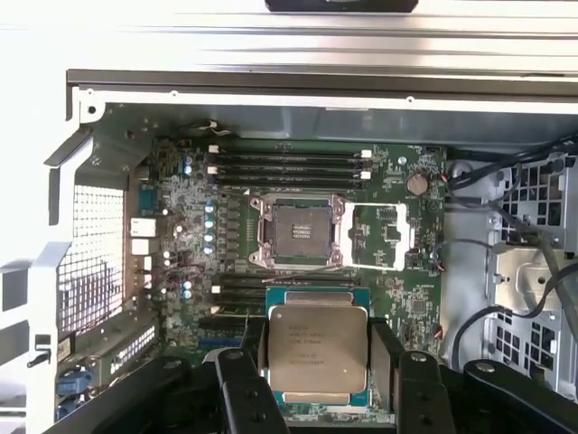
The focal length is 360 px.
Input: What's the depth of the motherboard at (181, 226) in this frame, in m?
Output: That's 0.356 m.
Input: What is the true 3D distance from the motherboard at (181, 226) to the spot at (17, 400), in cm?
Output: 26.0 cm
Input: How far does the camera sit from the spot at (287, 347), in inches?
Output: That's 6.1 in.
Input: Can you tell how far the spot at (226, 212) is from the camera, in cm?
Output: Somewhere near 35.9 cm.
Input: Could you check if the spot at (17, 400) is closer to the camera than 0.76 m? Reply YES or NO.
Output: YES
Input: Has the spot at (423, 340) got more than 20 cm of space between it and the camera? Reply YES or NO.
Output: YES
